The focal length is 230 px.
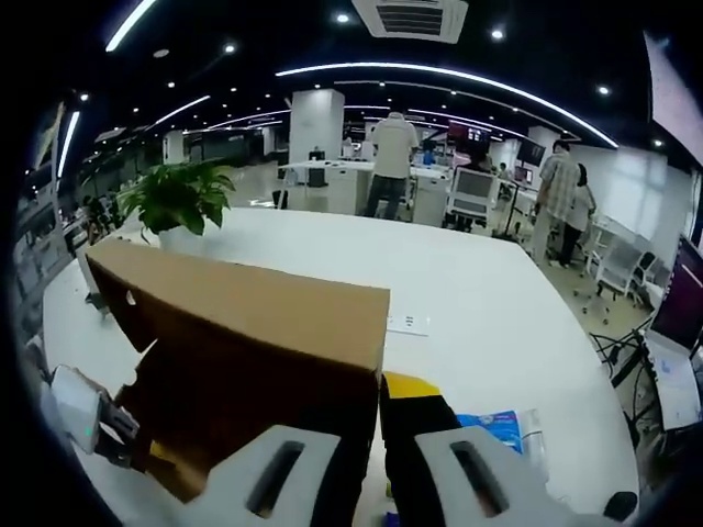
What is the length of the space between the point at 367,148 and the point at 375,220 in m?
4.673

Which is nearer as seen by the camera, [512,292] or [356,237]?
[512,292]

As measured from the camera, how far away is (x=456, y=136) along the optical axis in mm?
2581

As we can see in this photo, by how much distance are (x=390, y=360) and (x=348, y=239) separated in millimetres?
468

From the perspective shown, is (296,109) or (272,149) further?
(272,149)

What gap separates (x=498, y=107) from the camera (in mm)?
4064

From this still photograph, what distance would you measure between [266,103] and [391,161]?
4.946 m

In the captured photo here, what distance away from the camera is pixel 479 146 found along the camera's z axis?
8.354 feet

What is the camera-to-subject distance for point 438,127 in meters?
5.040

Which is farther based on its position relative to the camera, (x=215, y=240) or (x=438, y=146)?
(x=438, y=146)

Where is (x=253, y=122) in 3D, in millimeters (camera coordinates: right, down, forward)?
(-3183, -3983, 4799)

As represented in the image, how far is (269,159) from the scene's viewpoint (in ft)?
17.474

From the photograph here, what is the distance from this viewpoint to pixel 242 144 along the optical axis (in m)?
4.992

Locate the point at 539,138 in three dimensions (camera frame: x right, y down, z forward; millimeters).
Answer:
(4598, -3498, 4242)

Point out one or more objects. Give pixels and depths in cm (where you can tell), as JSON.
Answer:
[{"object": "potted plant", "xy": [177, 197], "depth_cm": 42.0}, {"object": "lid", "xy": [242, 325]}, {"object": "blue packet", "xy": [494, 426], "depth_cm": 18.6}]

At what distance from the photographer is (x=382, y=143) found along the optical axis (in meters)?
2.249

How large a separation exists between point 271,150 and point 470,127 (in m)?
4.999

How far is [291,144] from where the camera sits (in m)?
4.762
